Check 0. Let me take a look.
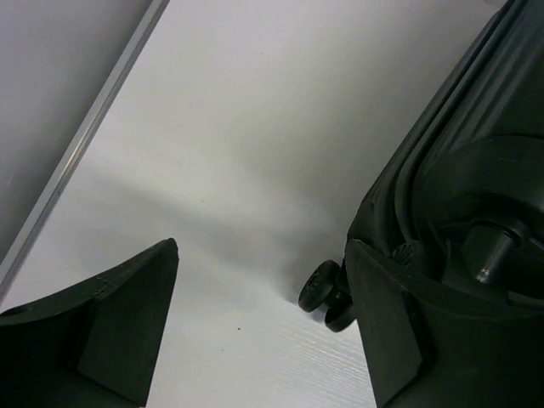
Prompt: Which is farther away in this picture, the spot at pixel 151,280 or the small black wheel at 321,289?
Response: the small black wheel at 321,289

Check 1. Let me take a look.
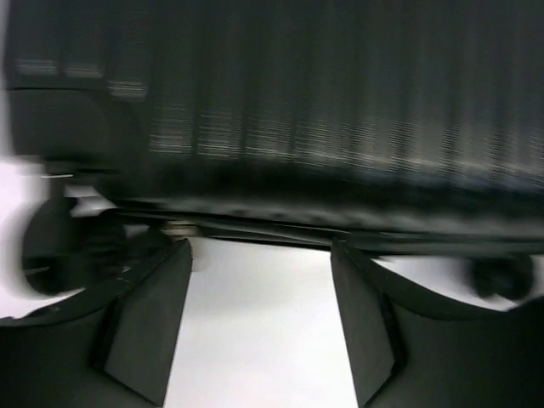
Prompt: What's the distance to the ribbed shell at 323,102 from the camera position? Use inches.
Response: about 6.5 in

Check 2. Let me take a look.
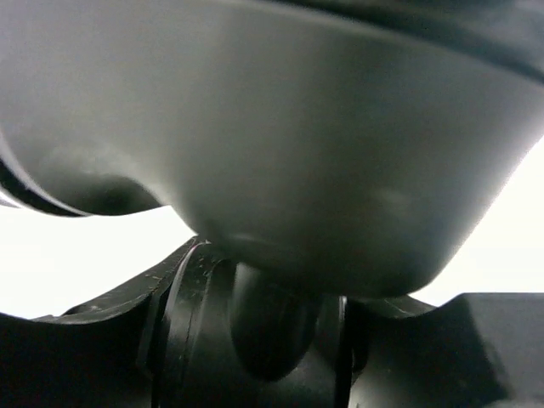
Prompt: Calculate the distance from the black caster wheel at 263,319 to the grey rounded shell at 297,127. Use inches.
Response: about 1.5 in

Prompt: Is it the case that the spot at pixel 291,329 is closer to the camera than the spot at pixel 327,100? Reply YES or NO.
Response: NO

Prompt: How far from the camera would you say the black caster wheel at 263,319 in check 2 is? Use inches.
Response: about 2.6 in

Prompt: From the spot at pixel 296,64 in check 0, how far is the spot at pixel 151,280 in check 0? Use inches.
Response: about 12.2 in

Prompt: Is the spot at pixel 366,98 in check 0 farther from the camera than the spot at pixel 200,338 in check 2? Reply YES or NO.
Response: YES

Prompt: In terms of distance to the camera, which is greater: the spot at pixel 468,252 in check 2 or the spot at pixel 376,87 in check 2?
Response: the spot at pixel 468,252 in check 2

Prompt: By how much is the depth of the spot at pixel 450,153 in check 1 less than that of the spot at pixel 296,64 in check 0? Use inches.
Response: 7.5 in

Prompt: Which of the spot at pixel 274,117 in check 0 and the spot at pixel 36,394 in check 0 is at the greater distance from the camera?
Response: the spot at pixel 274,117 in check 0

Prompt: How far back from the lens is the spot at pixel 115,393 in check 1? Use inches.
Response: about 3.2 in

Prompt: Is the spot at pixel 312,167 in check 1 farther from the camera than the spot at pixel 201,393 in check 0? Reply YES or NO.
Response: NO

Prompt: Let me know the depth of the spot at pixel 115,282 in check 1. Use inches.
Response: about 3.8 in

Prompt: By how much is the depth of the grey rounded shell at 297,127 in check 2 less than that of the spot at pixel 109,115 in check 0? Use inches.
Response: 11.4 in

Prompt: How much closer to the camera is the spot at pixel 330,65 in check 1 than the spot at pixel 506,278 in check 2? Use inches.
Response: 1.3 in

